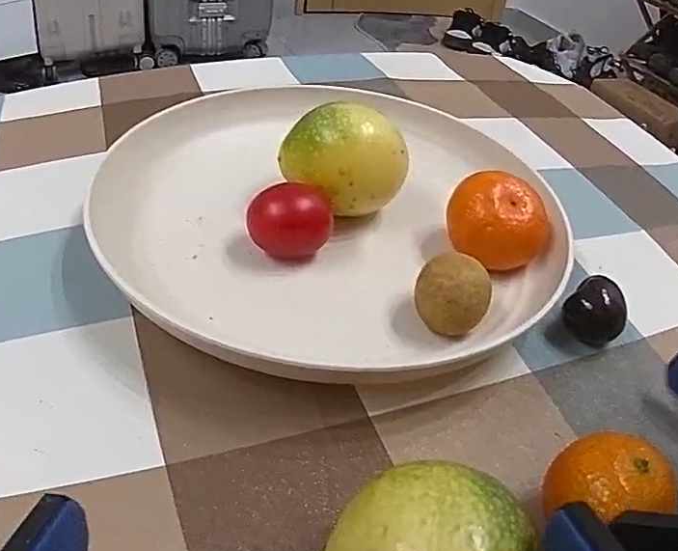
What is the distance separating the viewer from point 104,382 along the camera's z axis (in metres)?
0.184

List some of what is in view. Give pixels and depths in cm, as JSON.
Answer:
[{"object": "yellow-green fruit", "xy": [344, 157], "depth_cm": 23.0}, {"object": "small brown fruit", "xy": [452, 295], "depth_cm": 19.8}, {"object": "red tomato", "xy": [288, 220], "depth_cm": 21.9}, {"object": "mandarin", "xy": [499, 220], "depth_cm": 22.6}, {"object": "dark cherry", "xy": [595, 310], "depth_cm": 21.2}, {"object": "cream plate", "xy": [176, 271], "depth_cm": 22.2}]

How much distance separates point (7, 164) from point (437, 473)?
0.278 m

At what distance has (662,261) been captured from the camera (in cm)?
27.9

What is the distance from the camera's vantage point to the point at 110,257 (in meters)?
0.197

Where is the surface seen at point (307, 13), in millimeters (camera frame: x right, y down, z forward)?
(-114, -1017, 2147)

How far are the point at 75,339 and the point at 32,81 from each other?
1.542 metres

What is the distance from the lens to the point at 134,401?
0.179m

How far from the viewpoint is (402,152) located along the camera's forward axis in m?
0.244

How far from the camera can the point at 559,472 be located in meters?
0.144

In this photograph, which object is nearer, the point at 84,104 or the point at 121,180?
the point at 121,180

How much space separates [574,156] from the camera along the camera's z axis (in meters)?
0.356

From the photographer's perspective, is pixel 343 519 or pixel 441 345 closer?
pixel 343 519

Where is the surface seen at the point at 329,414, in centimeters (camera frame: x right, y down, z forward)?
(-0.3, 4.4, 18.5)

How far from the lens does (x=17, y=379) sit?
0.587ft

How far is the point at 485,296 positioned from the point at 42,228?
0.190 meters

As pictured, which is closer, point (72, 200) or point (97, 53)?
point (72, 200)

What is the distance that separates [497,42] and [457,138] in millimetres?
1804
